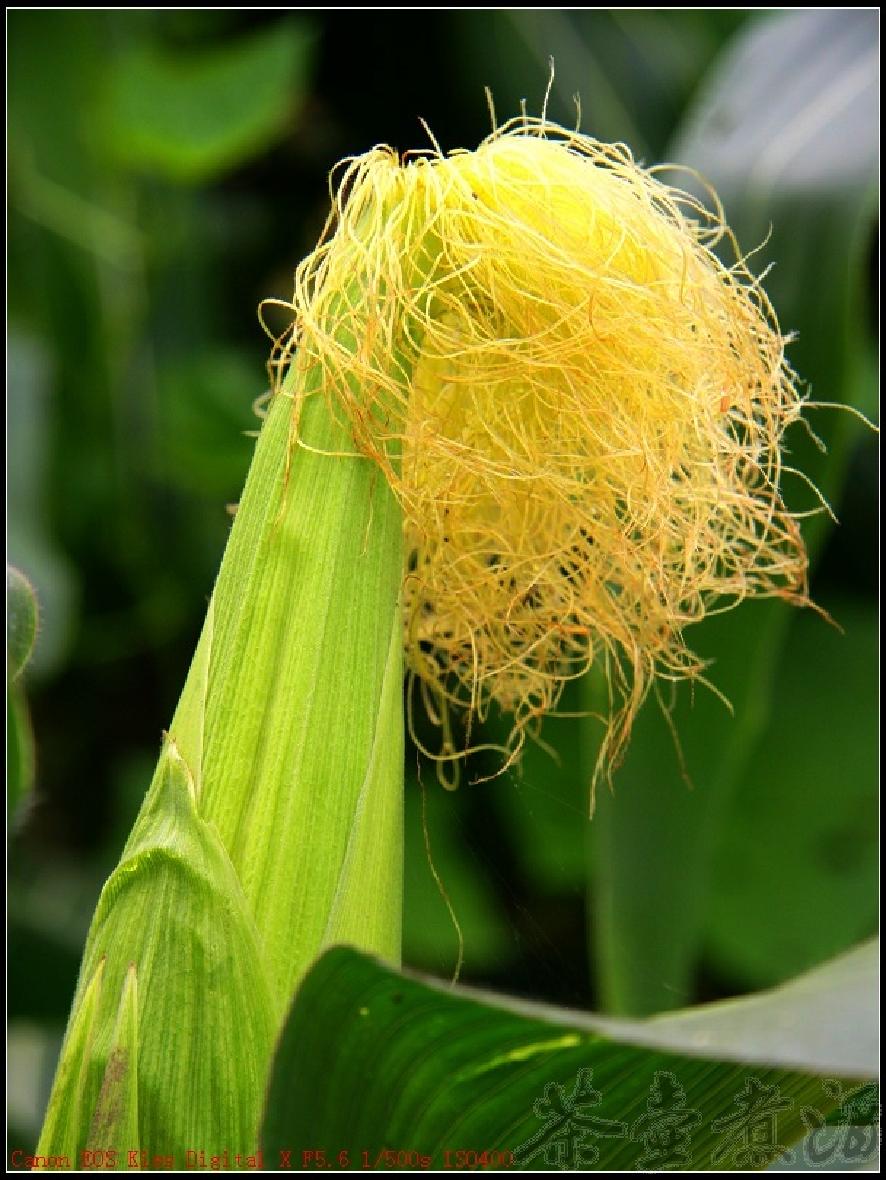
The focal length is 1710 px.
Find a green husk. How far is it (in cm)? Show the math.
Location: (254, 810)
Endpoints: (149, 1154), (318, 379)
Size in the image = sqrt((318 - 149)**2 + (1154 - 379)**2) = 793 px
Real size ~ 13.9 cm
Depth = focal length * real size / size in the image = 1710 * 13.9 / 793 = 30.0 cm
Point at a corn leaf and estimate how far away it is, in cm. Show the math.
Location: (560, 1075)
Endpoints: (271, 1080), (875, 1067)
Size in the image = sqrt((875 - 271)**2 + (1080 - 1067)**2) = 604 px
Real size ~ 9.7 cm
Depth = focal length * real size / size in the image = 1710 * 9.7 / 604 = 27.5 cm
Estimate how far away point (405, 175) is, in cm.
31.5
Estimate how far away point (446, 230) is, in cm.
31.5
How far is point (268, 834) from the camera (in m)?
0.297
